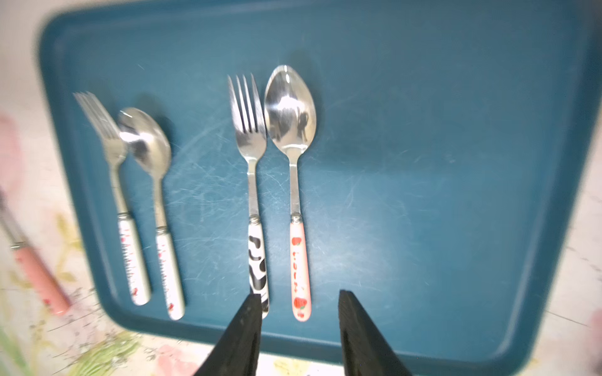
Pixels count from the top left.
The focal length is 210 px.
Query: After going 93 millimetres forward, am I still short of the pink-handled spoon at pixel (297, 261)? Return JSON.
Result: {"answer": false}
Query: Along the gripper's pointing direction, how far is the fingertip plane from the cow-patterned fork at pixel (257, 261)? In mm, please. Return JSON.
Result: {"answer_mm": 68}
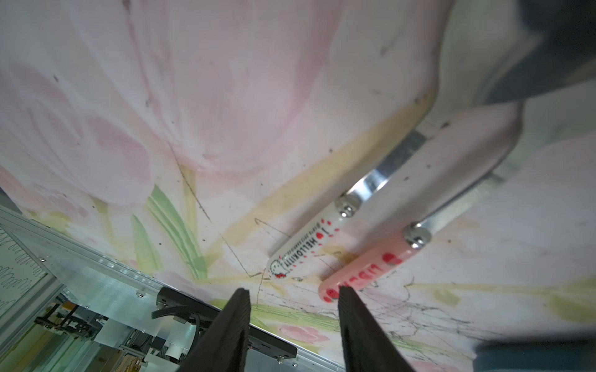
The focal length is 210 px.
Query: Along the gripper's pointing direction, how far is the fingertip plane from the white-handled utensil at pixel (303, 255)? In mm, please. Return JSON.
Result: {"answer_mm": 16}
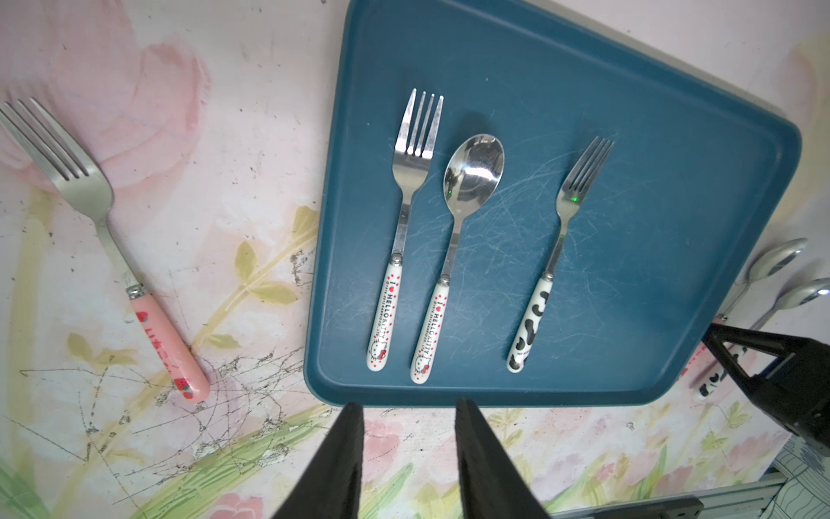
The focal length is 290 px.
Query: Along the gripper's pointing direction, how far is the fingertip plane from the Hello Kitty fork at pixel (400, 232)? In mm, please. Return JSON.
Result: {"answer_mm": 115}
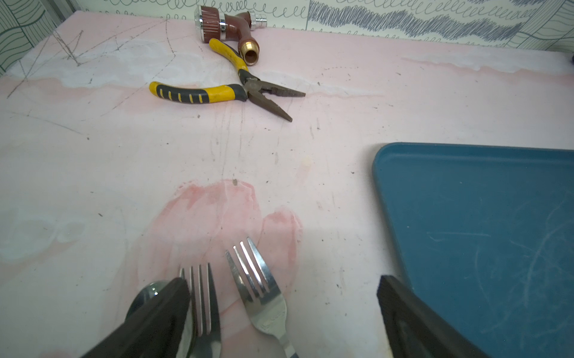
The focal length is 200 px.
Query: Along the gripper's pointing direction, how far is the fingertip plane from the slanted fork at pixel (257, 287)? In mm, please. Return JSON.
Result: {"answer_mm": 24}
